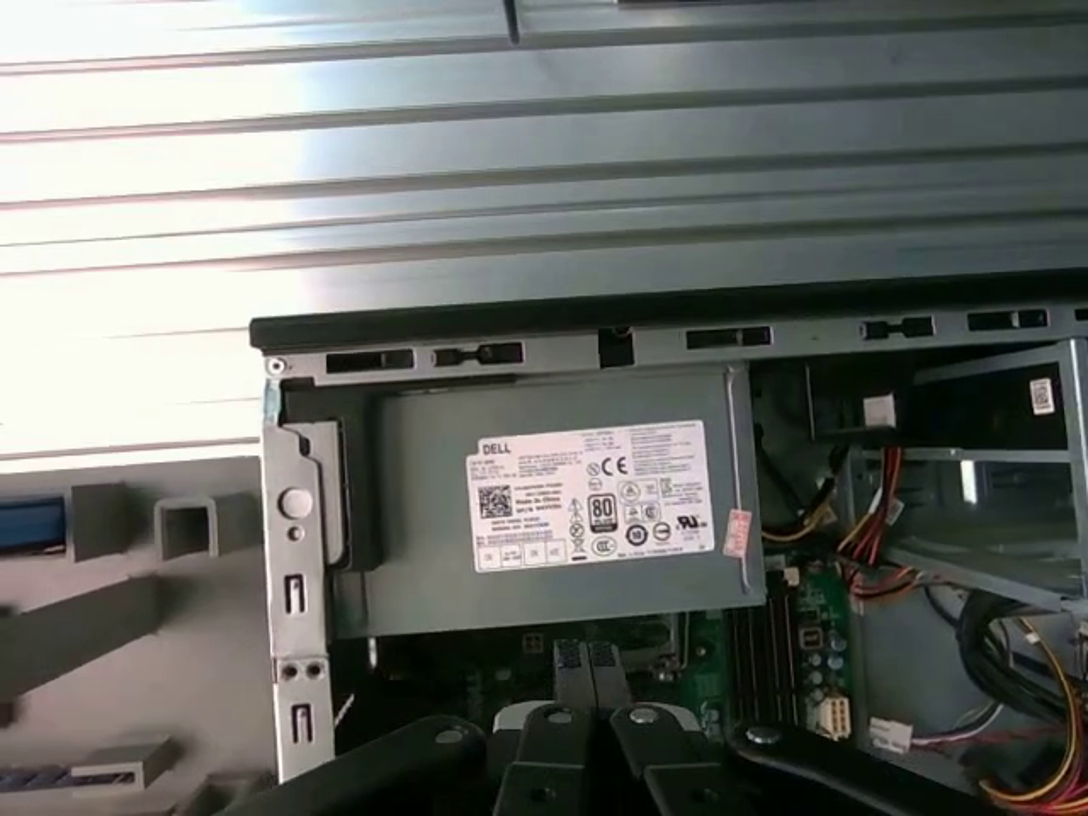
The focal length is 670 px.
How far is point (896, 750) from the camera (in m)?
0.354
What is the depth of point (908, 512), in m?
0.365
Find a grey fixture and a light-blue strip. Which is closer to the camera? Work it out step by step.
Grey fixture: pixel (136, 577), depth ≈ 35.6 cm
Light-blue strip: pixel (31, 526), depth ≈ 30.5 cm
Comparison: 30.5 < 35.6
Answer: light-blue strip
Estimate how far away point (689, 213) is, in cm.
38.4
